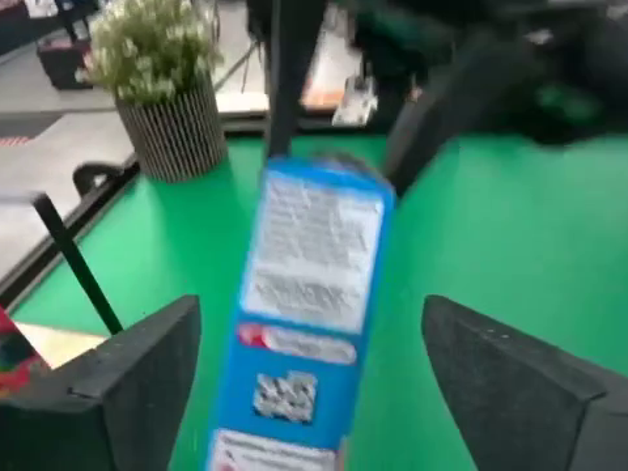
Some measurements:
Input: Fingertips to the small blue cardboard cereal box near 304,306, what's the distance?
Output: 1.8 cm.
